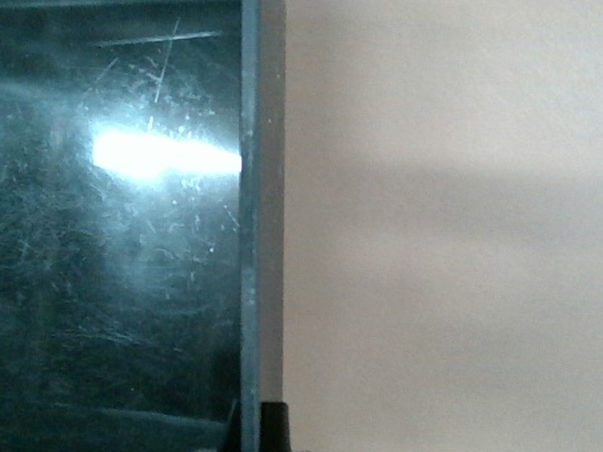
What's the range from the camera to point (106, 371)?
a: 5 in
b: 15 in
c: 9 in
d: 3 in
c
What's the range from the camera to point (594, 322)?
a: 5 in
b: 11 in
b
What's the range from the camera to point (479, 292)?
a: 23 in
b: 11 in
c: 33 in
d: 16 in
b
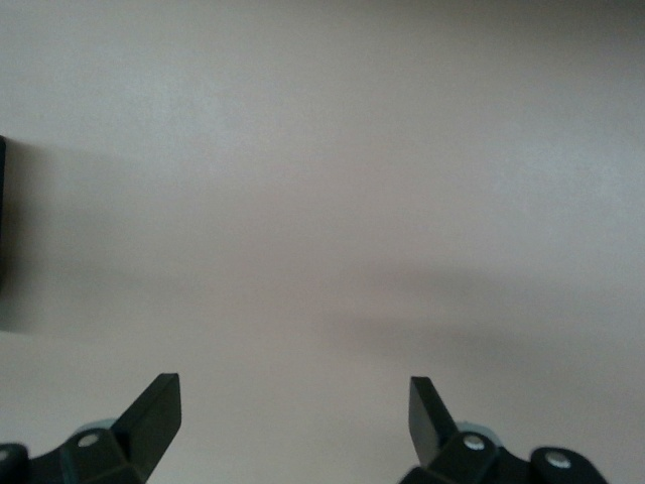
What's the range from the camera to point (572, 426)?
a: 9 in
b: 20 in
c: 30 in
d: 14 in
b
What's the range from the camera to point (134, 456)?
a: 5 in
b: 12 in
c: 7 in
a
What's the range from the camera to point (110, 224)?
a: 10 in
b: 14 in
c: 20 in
c
